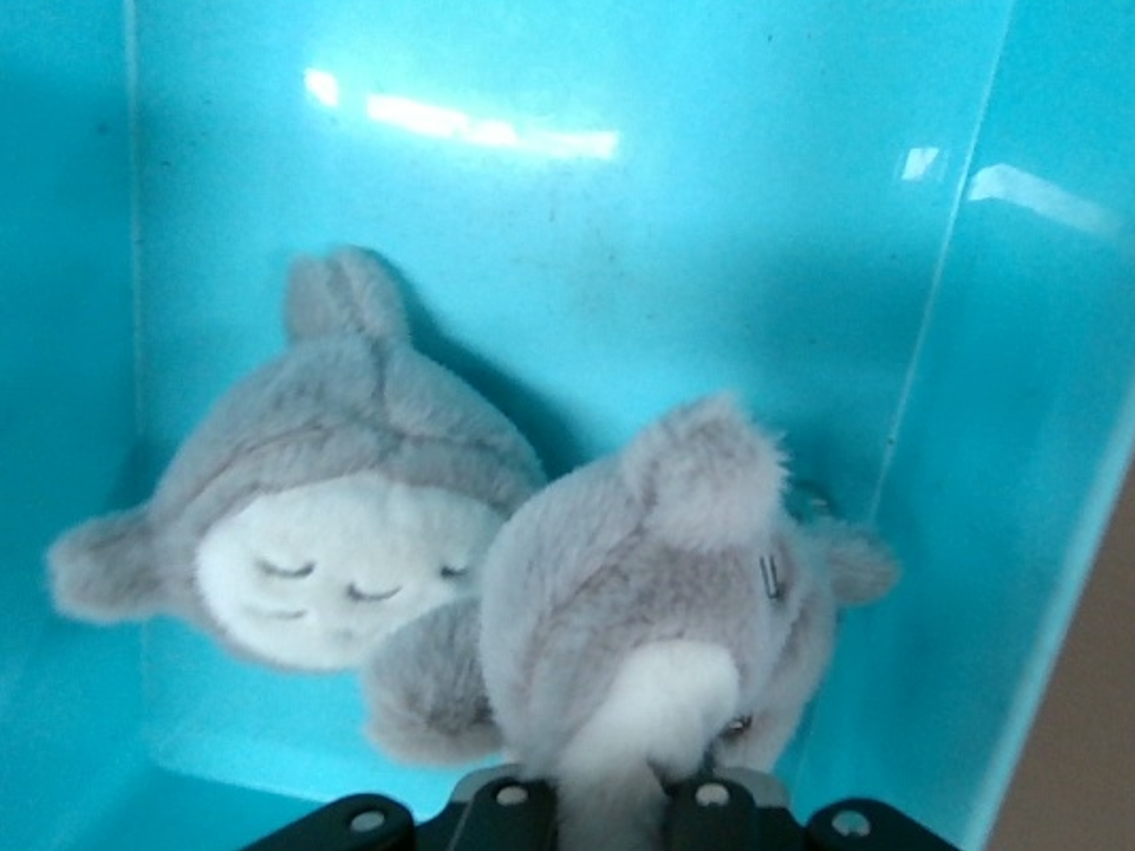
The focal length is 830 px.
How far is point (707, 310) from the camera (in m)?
0.23
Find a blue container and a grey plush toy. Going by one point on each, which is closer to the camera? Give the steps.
Blue container: pixel (896, 189), depth ≈ 21.6 cm
Grey plush toy: pixel (329, 508), depth ≈ 17.4 cm
Compare the depths: 17.4 < 21.6
Closer to the camera: grey plush toy
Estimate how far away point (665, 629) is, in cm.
12.6
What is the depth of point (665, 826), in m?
0.12
